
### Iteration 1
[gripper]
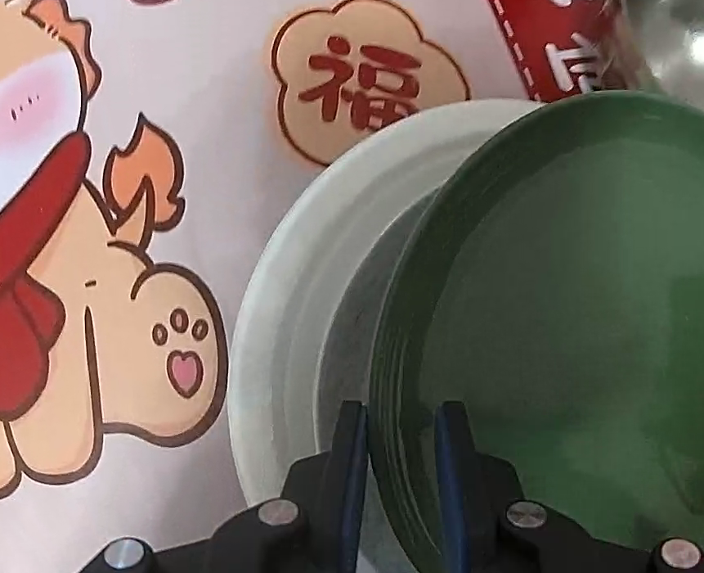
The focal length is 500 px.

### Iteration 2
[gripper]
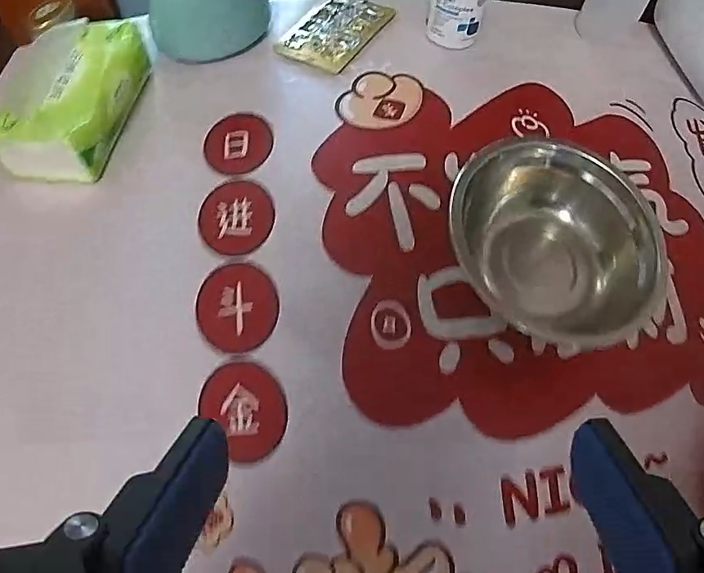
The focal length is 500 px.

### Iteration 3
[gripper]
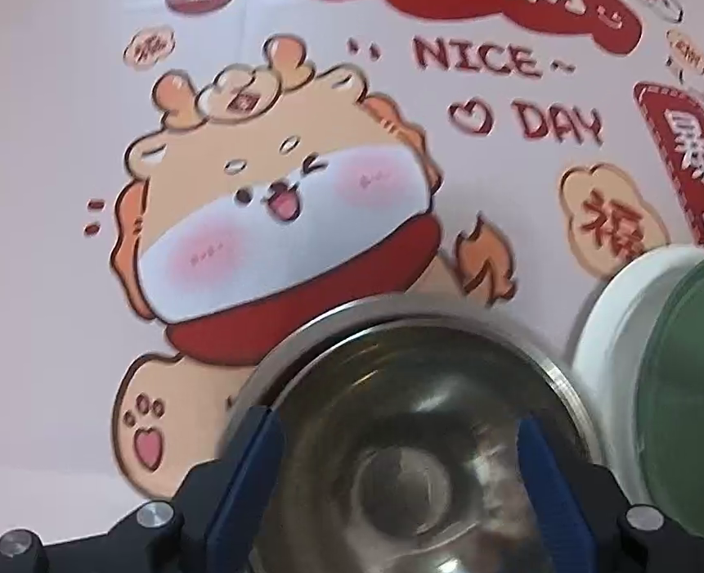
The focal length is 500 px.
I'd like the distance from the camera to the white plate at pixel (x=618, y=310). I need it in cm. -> ~23.6 cm
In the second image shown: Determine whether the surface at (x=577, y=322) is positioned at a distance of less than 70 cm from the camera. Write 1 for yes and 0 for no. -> 1
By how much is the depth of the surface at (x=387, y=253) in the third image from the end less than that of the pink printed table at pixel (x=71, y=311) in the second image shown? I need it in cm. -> 14.9 cm
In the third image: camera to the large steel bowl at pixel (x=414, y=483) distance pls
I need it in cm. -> ~18.6 cm
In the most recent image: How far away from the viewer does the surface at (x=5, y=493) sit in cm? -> ~18.8 cm
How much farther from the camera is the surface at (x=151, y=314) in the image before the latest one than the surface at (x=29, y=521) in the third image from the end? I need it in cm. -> 15.6 cm
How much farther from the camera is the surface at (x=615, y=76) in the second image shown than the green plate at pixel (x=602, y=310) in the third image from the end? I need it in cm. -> 29.1 cm
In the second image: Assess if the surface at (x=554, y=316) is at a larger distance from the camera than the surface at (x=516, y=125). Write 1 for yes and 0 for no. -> 0
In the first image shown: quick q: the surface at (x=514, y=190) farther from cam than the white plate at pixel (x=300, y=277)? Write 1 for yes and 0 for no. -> 0
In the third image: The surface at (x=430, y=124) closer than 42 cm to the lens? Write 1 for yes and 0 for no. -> 1
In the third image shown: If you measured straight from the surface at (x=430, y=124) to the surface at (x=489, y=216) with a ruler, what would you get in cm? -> ~6.9 cm
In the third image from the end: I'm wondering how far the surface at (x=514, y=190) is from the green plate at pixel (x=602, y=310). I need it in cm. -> ~4.7 cm
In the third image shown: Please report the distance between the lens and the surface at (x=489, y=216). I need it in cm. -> ~27.0 cm
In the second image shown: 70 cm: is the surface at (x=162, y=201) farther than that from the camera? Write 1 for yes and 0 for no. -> 0
